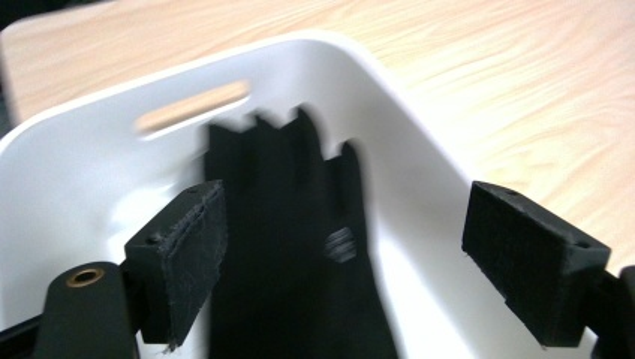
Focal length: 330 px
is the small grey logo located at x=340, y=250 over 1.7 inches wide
No.
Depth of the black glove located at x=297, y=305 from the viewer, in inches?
7.5 inches.
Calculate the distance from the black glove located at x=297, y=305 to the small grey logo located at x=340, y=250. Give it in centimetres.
4.3 centimetres.
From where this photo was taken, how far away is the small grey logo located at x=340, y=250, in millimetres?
209 millimetres.
